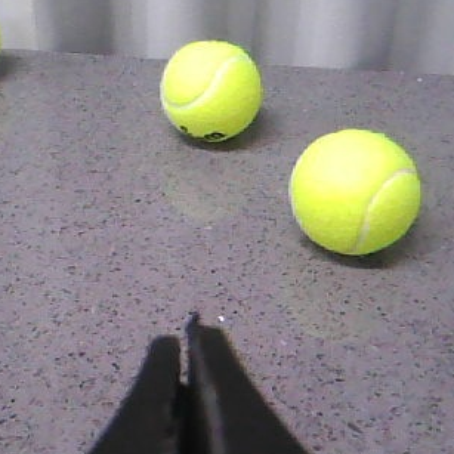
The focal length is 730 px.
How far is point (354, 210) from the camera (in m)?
0.360
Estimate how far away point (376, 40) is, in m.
0.613
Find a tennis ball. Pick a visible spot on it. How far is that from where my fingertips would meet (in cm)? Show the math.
Where the fingertips would meet: at (194, 386), depth ~ 11.7 cm
Tennis ball: at (355, 182), depth ~ 36.0 cm
Forward = object depth - fingertip depth = 36.0 - 11.7 = 24.3 cm
Right of the fingertips ~ 8.6 cm
Down from the fingertips ~ -3.4 cm
Total distance = sqrt(forward**2 + right**2 + down**2) = sqrt(24.3**2 + 8.6**2 + (-3.4)**2) = 26.0 cm
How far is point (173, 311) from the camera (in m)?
0.356
